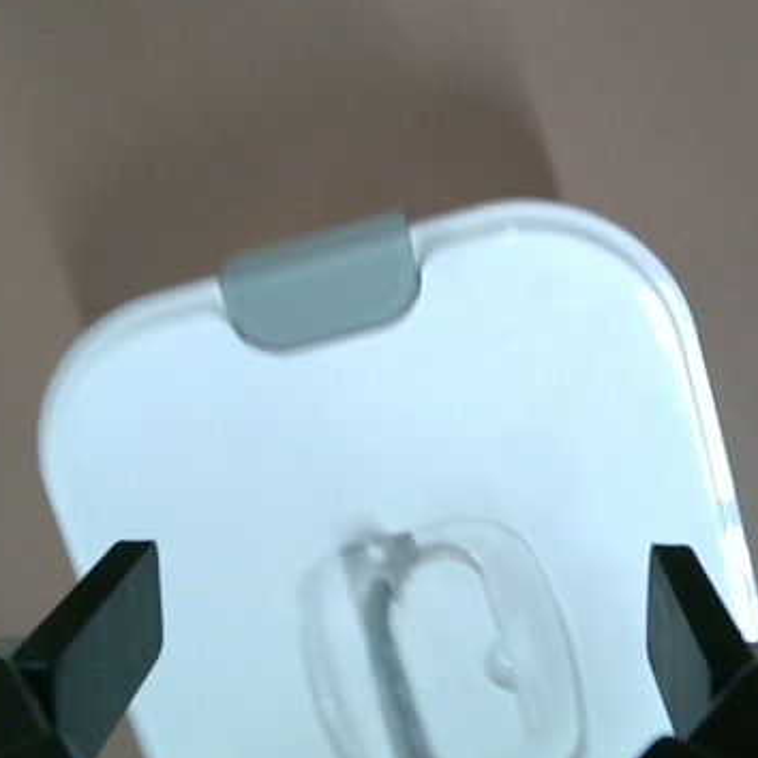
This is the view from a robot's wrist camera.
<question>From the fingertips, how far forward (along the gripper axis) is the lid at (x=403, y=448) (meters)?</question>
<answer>0.124</answer>
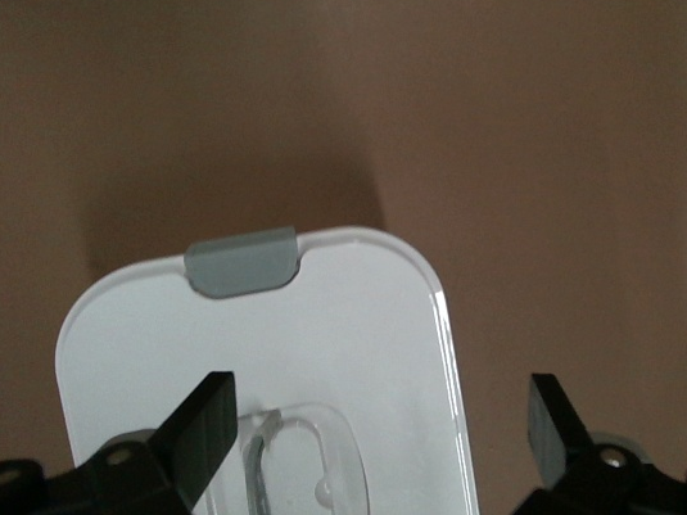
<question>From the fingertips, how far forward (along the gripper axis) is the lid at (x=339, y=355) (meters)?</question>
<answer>0.143</answer>
